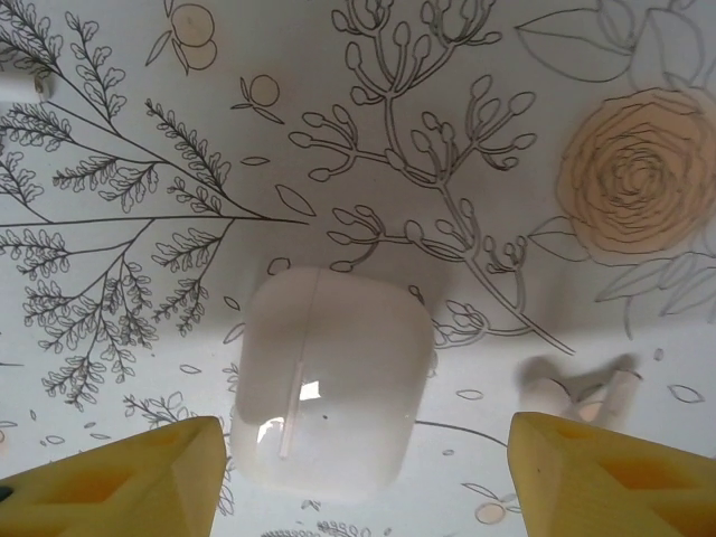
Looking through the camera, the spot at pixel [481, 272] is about 10.9 centimeters away.
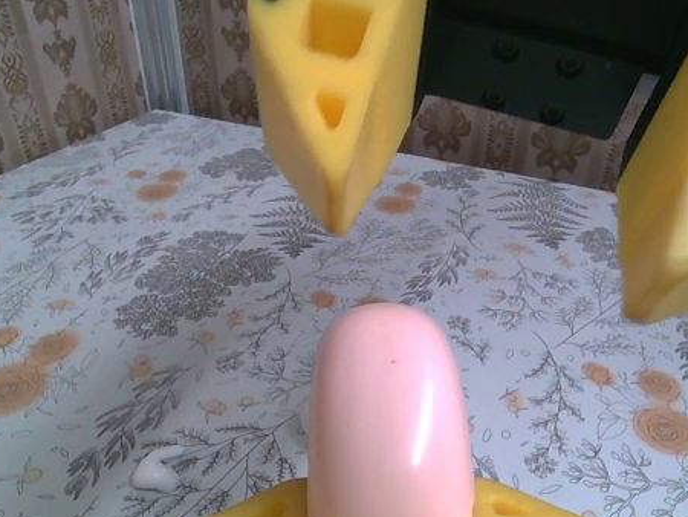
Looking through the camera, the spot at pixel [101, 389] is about 36.9 centimeters away.
